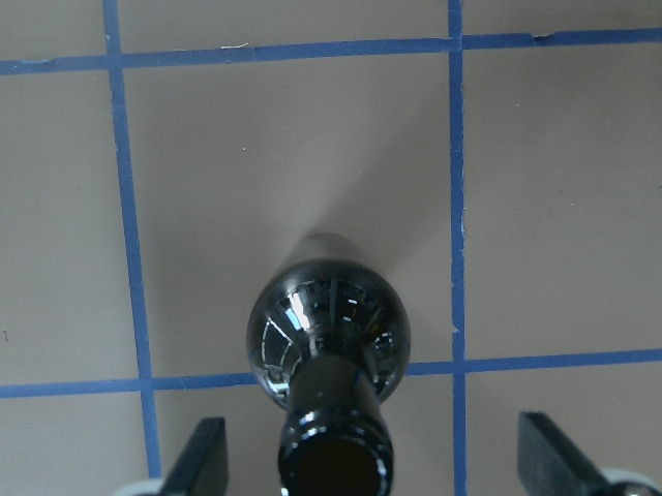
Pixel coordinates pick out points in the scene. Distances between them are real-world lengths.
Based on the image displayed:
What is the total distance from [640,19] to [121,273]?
1.380 feet

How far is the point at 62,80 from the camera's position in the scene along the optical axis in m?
0.34

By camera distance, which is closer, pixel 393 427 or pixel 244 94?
pixel 244 94

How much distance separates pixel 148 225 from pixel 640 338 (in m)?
0.39

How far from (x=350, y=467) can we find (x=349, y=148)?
10.25 inches

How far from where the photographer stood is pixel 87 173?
346 mm

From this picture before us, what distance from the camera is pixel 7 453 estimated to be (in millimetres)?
373

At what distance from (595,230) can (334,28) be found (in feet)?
0.80

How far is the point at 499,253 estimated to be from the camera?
0.36 m

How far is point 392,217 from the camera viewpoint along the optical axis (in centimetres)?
35.4

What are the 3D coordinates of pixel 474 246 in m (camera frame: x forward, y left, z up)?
(0.358, -0.103, -0.001)

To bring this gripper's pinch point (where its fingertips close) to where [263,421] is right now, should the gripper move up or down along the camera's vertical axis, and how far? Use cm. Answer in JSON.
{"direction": "down", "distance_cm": 7.8}

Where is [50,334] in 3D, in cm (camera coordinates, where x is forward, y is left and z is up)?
(36.1, 21.8, -6.8)

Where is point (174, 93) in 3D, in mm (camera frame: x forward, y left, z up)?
(340, 116, 108)

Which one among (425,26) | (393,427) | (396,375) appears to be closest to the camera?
(396,375)

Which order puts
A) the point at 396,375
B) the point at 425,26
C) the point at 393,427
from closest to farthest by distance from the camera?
the point at 396,375 → the point at 425,26 → the point at 393,427

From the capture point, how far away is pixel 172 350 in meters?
0.36

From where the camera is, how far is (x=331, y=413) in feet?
0.41

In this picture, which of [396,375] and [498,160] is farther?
[498,160]

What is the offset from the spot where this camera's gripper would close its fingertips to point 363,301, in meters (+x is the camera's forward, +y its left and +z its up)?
(0.036, 0.000, 0.037)

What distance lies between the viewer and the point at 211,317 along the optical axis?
1.187 ft

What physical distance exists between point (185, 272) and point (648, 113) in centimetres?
36.0

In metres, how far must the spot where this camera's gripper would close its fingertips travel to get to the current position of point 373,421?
0.04

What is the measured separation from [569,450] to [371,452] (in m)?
0.05

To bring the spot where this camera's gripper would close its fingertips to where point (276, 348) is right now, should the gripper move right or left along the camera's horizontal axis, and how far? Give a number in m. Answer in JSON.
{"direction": "left", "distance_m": 0.035}

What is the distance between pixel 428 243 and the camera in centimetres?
35.7
